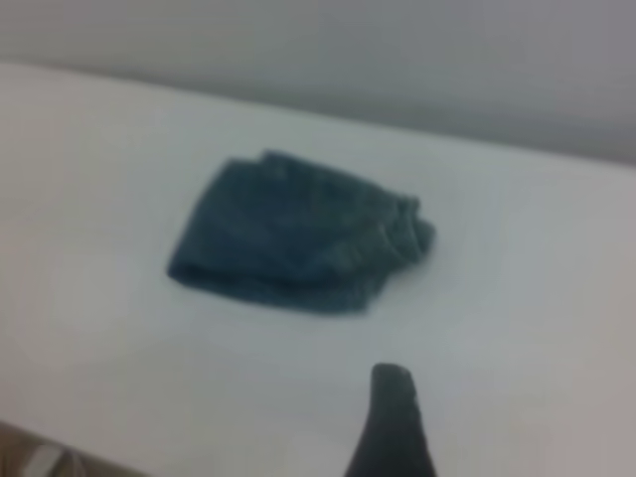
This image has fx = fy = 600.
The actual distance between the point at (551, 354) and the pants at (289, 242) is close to 301 mm.
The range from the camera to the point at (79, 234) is 782 mm.
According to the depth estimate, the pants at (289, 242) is 701 mm from the camera.
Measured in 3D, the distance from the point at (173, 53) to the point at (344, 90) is 285 mm.
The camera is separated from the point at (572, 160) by 819 mm.
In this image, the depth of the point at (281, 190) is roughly 764 mm.
